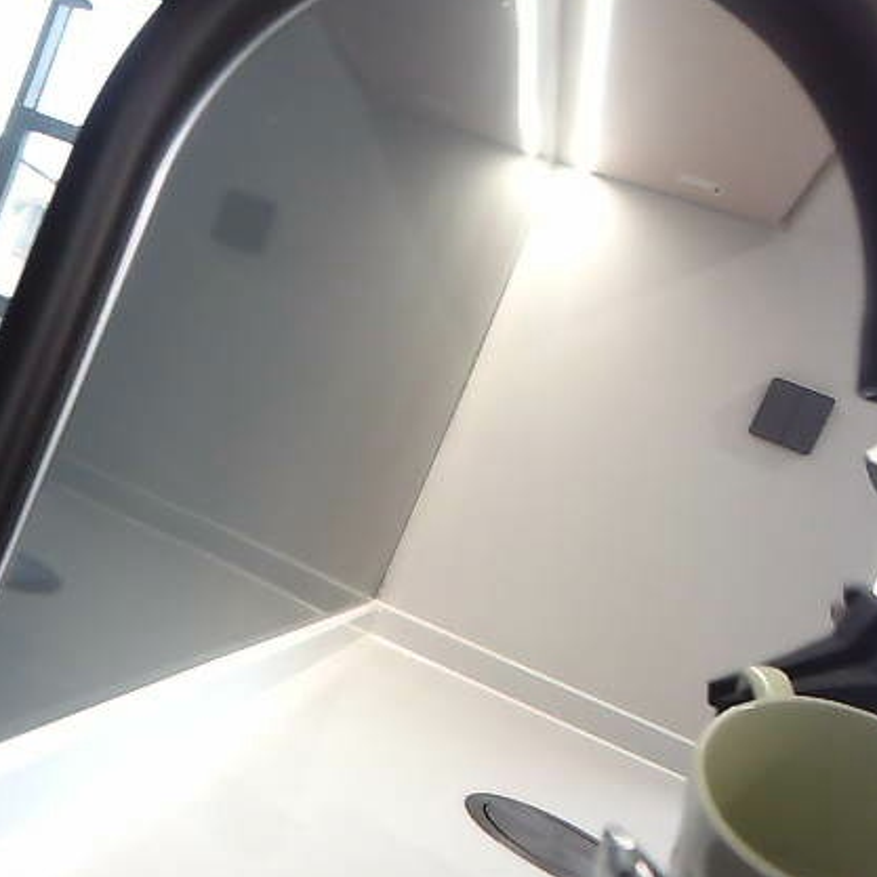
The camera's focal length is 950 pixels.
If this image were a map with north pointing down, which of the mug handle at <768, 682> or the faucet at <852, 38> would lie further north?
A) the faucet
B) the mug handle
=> B
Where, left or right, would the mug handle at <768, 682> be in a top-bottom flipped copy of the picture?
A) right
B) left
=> A
